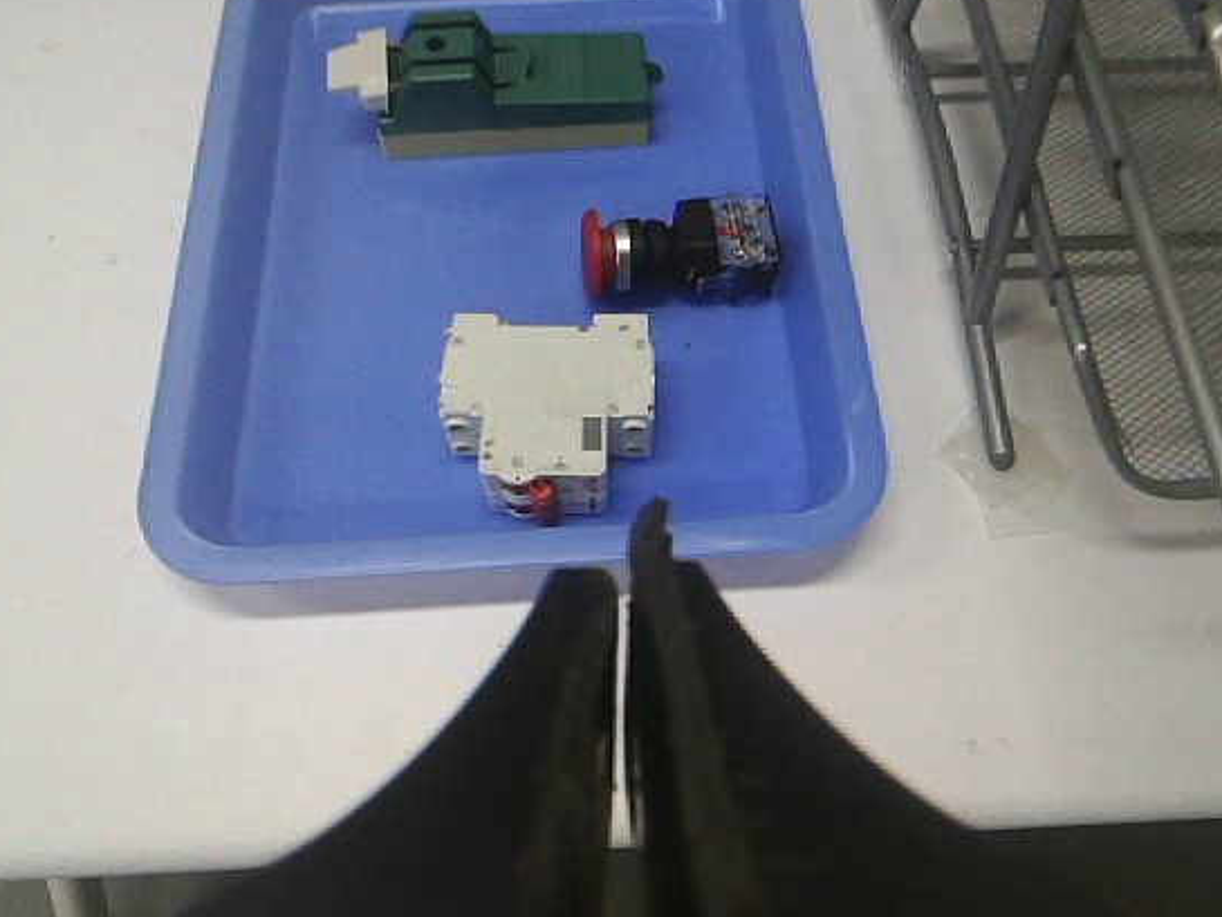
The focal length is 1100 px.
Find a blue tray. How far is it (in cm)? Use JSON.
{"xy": [297, 460], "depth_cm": 41.7}
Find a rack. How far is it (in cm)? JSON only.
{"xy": [1149, 252], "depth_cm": 30.6}
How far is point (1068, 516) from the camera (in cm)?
40.9
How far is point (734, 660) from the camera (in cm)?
9.1
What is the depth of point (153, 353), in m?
0.45
